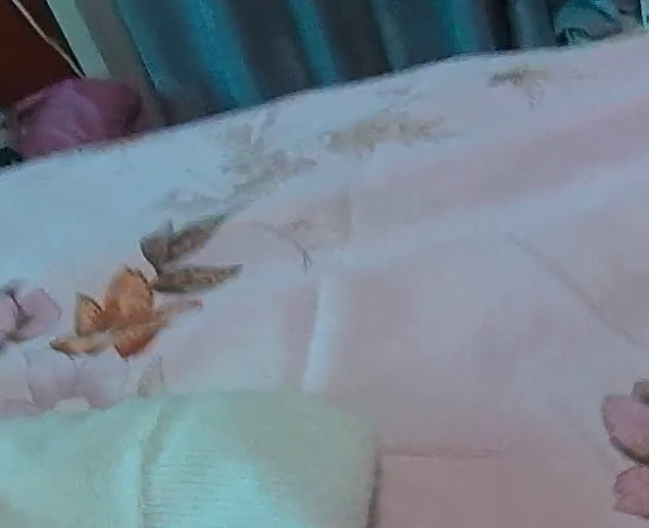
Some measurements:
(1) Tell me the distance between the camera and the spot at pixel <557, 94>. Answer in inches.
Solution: I'd estimate 12.2 inches.
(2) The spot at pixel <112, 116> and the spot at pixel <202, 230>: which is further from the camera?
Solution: The spot at pixel <112, 116> sits farther back.
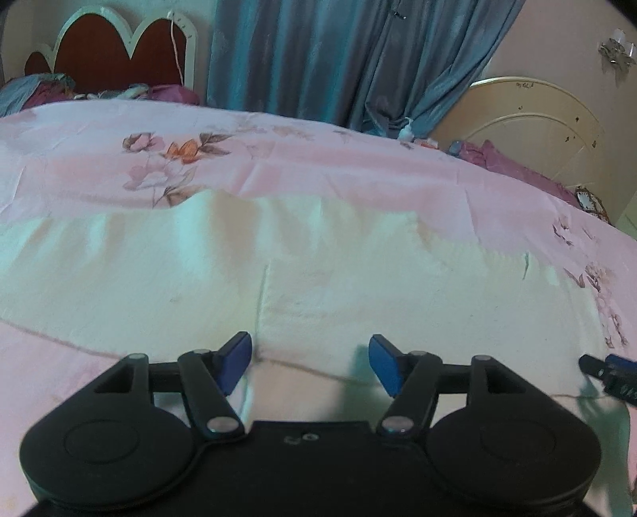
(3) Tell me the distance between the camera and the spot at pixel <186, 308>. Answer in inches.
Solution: I'd estimate 6.6 inches.
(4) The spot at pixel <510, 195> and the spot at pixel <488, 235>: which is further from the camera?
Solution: The spot at pixel <510, 195> sits farther back.
